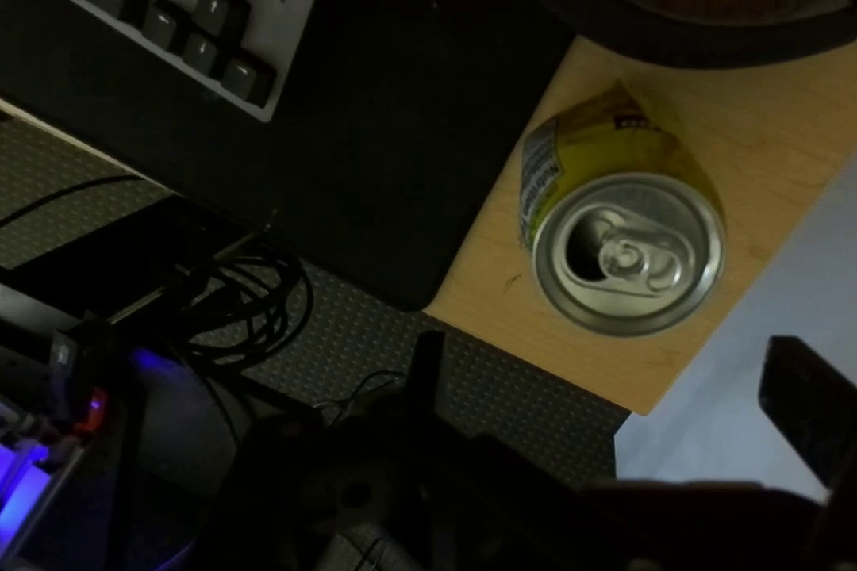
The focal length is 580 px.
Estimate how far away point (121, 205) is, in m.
1.206
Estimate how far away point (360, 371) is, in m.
1.325
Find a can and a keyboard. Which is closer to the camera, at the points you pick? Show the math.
Can: at (622, 231), depth ≈ 16.6 cm
Keyboard: at (227, 40), depth ≈ 24.8 cm
Depths: 16.6 < 24.8
Answer: can
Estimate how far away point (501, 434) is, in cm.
138.7
